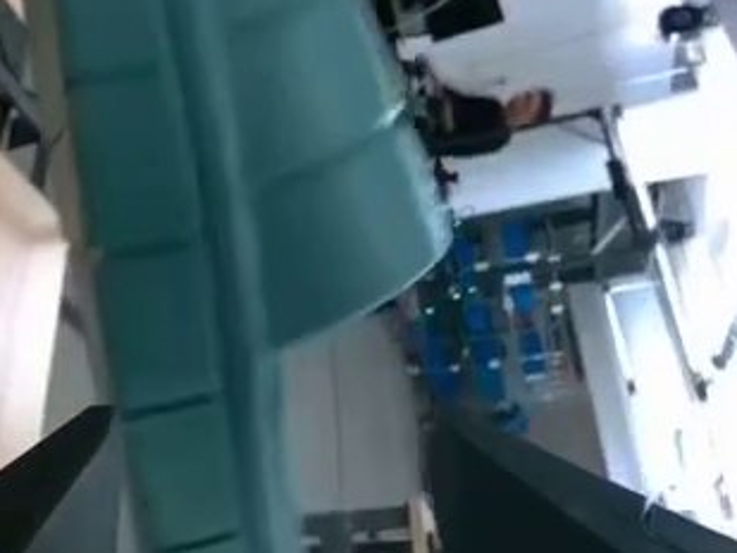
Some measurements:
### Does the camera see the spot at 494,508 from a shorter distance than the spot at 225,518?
Yes

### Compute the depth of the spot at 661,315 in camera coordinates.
Roughly 4.766 meters

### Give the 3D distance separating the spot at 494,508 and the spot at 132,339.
Roughly 0.055 meters

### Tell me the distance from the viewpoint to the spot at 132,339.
Roughly 0.110 meters

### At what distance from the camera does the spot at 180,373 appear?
Roughly 0.111 meters

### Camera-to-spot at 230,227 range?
Roughly 0.112 meters

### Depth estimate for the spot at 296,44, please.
Roughly 0.116 meters

